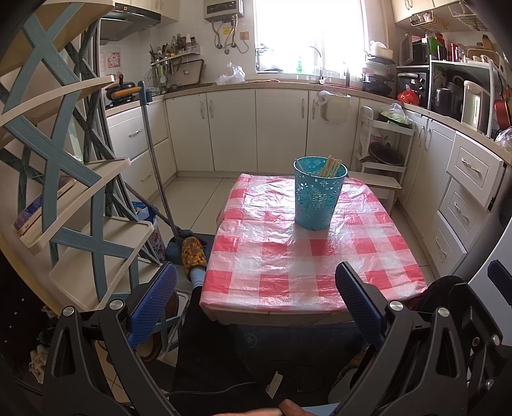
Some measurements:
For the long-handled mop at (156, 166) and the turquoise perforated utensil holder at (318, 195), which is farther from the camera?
the long-handled mop
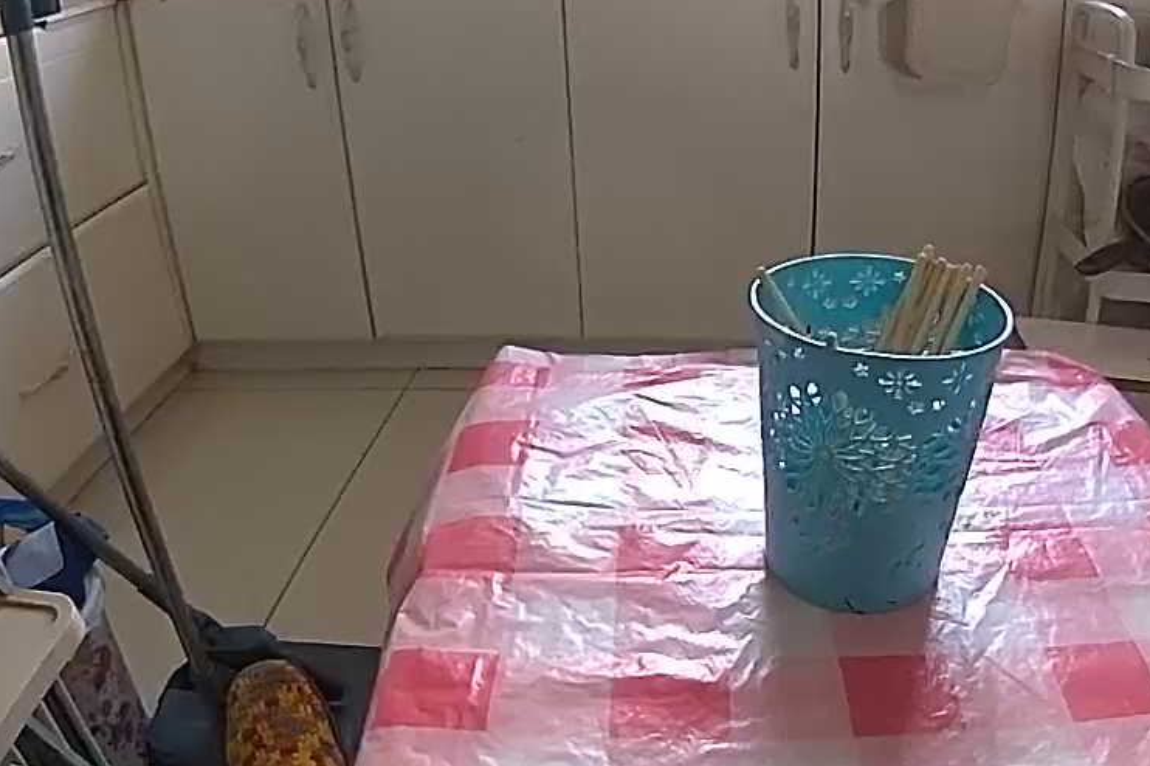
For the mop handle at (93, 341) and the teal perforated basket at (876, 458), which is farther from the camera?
the mop handle
